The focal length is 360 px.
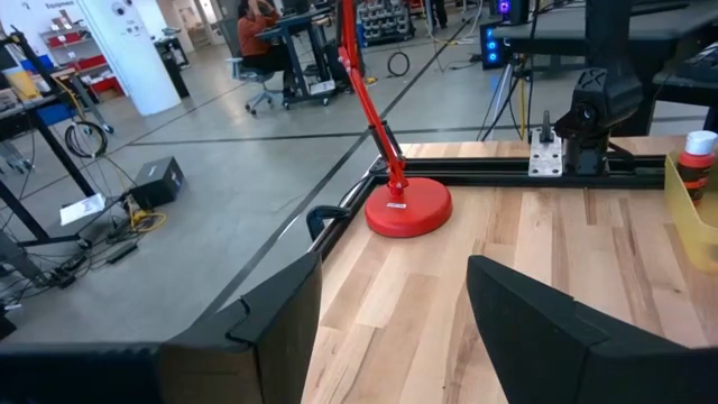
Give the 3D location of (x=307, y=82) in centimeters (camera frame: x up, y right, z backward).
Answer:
(146.9, -64.9, -433.9)

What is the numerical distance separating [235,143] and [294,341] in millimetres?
3911

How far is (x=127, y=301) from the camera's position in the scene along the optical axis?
197.2 centimetres

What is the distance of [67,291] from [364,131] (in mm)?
2395

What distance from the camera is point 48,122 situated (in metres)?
2.53

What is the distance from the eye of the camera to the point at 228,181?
2995 millimetres

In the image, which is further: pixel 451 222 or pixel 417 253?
pixel 451 222

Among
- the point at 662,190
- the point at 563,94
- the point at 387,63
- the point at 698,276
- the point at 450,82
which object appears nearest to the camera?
the point at 698,276

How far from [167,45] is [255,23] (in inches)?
109.30

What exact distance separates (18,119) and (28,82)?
0.27m

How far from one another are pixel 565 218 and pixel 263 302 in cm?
55.1

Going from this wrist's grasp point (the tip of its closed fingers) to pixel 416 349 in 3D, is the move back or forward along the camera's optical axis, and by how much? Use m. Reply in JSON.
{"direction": "forward", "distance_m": 0.293}

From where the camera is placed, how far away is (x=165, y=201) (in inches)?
114.27

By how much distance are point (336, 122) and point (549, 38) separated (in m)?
2.82

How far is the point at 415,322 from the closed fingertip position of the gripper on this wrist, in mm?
349

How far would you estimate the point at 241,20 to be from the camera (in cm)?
352.3

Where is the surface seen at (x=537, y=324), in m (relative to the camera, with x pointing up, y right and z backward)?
(-0.023, 0.035, -0.071)

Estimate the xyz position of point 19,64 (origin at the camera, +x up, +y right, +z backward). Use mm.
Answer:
(872, -2120, -2231)

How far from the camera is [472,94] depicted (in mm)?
3413

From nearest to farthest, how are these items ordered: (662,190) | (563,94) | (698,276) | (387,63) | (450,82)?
(698,276)
(662,190)
(563,94)
(450,82)
(387,63)

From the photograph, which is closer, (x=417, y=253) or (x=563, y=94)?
(x=417, y=253)

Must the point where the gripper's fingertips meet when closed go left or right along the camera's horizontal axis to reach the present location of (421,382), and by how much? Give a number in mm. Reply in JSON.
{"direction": "right", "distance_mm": 50}

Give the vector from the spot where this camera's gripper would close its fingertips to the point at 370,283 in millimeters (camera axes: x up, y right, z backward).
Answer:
(-89, 2, -394)

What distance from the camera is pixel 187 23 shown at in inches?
224.81

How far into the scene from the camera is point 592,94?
1.594 ft

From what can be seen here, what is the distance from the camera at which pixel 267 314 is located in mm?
68

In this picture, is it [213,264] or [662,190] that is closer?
[662,190]
